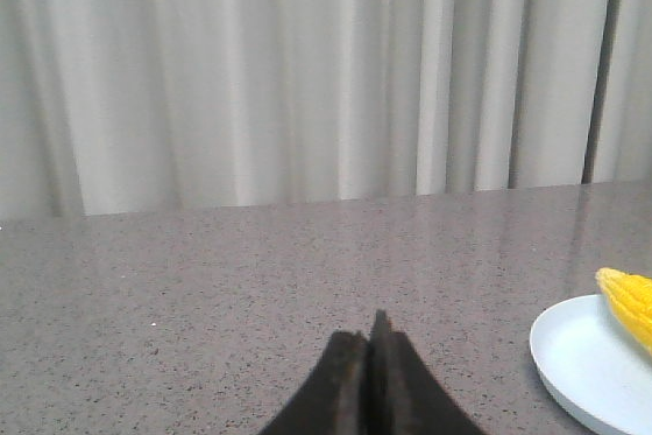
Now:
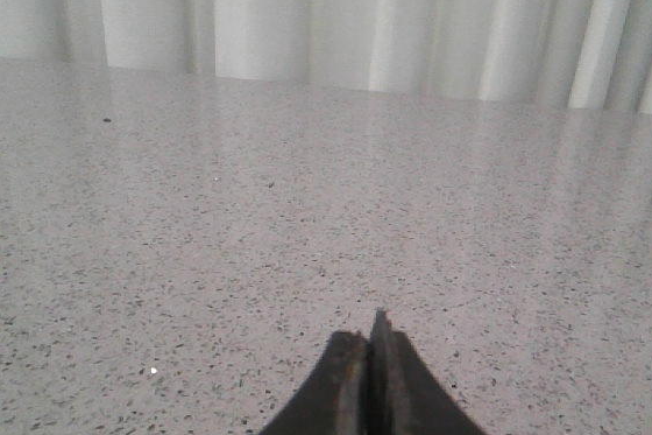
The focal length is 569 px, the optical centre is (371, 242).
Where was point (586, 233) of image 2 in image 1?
[429, 348]
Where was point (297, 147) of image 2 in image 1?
[177, 296]
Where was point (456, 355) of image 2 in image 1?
out of view
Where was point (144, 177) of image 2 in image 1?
[34, 370]
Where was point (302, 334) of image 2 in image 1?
out of view
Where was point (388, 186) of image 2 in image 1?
[264, 328]
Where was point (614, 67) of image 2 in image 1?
[447, 156]
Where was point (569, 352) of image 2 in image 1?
out of view
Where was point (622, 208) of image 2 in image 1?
[458, 312]
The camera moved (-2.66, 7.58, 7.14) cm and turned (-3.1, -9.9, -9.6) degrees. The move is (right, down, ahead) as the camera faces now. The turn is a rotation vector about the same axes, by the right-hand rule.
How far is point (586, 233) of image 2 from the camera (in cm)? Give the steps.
Same point in image 1: (429, 348)
Lens distortion: small
With the camera's turn undone = (429, 348) rotated by (3.1, 9.9, 9.6) degrees = (513, 336)
Shift in y = 336 - 233 = 103 px
Pixels from centre = 336 - 242 = 94 px
Depth = (focal length * move down - pixels from centre * move ahead) / shift = (569 * 7.58 - 94 * 7.14) / 103 = (4313.02 - 671.16) / 103 = 3641.86 / 103 = 35.4 cm
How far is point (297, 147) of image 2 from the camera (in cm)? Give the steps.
Same point in image 1: (177, 296)
Lens distortion: small
With the camera's turn undone = (177, 296) rotated by (3.1, 9.9, 9.6) degrees = (278, 240)
Shift in y = 240 - 147 = 93 px
Pixels from centre = 240 - 242 = -2 px
Depth = (focal length * move down - pixels from centre * move ahead) / shift = (569 * 7.58 - (-2) * 7.14) / 93 = (4313.02 - (-14.28)) / 93 = 4327.3 / 93 = 46.5 cm
